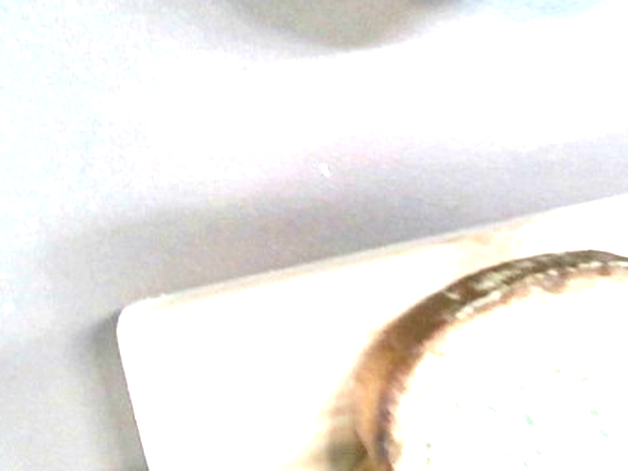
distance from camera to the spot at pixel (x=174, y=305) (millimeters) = 175
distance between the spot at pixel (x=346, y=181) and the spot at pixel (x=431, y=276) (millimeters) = 34
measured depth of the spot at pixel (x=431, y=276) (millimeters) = 189
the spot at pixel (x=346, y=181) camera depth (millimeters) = 193
